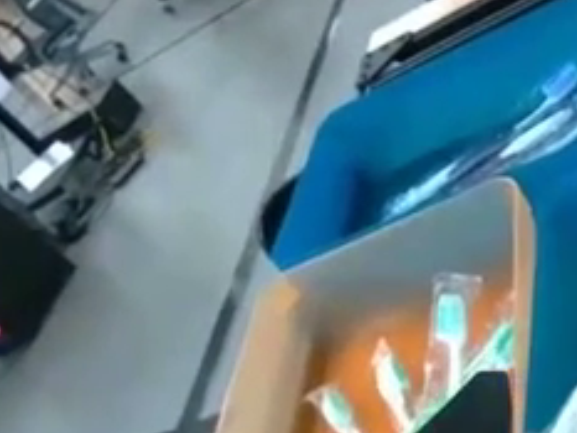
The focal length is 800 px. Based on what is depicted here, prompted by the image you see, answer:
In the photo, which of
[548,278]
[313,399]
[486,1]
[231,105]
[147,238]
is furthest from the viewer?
[231,105]

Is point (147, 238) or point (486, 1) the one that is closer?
point (486, 1)

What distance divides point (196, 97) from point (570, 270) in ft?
14.375

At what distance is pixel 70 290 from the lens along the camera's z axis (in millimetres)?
3739

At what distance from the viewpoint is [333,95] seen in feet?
11.299

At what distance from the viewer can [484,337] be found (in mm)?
437

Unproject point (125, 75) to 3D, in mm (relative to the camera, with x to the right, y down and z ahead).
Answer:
(-1051, -941, 5941)

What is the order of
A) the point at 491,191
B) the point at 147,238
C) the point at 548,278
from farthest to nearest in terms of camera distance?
the point at 147,238 → the point at 491,191 → the point at 548,278

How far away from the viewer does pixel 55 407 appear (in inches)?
117.87

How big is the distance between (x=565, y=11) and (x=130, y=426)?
224.5cm

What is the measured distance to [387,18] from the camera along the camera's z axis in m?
3.713

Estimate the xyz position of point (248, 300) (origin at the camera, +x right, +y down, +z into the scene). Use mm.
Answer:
(-115, 272, 2653)

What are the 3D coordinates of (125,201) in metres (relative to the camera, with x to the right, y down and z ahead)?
(-0.745, -0.061, 4.137)

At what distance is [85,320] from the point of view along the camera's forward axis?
3.407m

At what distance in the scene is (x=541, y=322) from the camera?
34.8 cm

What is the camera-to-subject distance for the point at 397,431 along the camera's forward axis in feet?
1.440

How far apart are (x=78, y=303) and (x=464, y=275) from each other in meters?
3.302

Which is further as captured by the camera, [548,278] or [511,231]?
[511,231]

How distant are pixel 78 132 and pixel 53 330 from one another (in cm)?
174.9

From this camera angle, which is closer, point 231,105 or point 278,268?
point 278,268

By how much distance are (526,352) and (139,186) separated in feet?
12.833

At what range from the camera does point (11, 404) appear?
10.702ft

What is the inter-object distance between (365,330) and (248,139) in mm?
3209
